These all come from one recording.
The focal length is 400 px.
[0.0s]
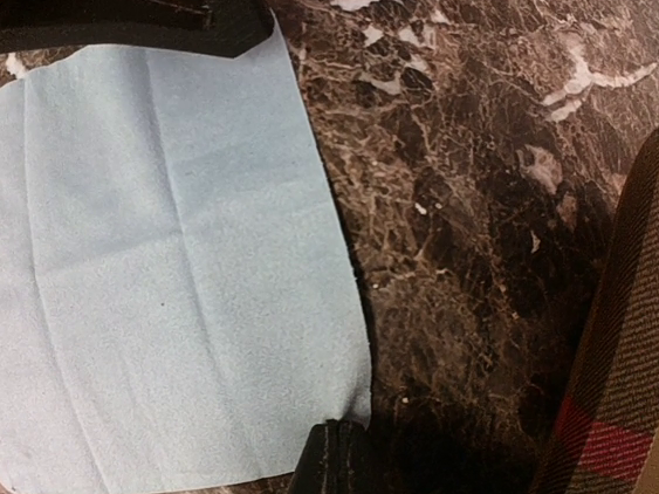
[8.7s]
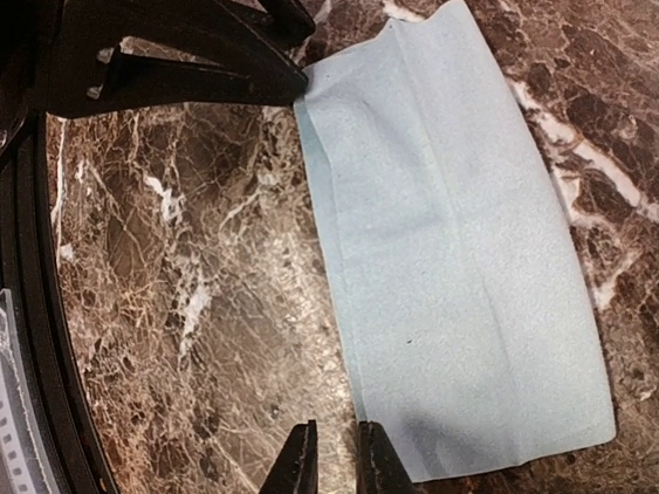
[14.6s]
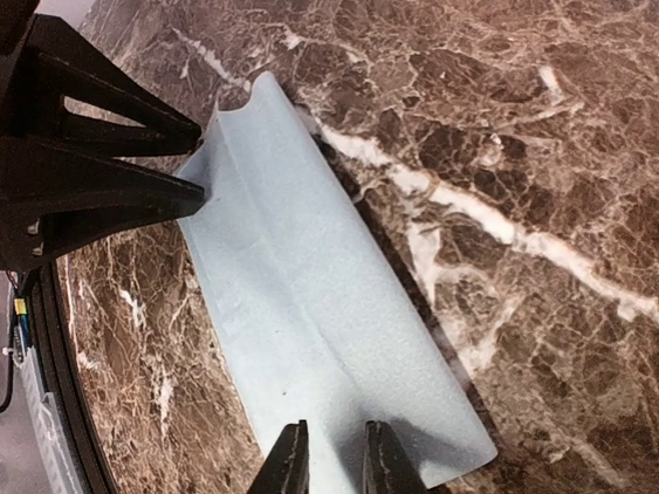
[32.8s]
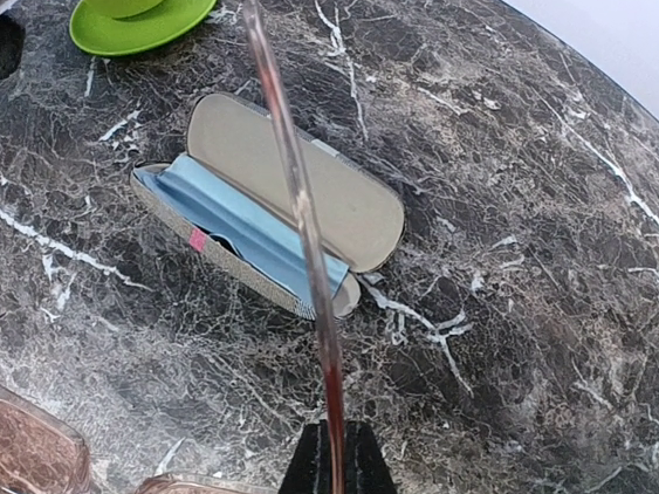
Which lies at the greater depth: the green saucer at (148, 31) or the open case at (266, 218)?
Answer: The green saucer
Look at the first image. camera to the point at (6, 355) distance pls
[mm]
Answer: 94 mm
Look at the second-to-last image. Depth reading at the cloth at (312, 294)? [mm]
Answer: 113 mm
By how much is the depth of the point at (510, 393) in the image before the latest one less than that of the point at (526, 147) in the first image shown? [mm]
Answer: 24 mm
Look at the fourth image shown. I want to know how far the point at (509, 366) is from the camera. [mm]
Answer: 250 mm
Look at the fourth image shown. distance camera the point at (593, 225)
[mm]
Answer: 293 mm
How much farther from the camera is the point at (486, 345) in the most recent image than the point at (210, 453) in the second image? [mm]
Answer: 129 mm
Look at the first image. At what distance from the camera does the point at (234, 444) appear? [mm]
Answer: 96 mm
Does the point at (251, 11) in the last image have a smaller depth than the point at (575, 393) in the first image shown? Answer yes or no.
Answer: No
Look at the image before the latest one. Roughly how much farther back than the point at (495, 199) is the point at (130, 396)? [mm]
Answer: 77 mm
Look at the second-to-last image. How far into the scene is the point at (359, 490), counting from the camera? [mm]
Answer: 96 mm
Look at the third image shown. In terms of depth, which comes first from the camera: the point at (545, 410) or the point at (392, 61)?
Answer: The point at (545, 410)
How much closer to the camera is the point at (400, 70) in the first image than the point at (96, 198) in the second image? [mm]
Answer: 62 mm
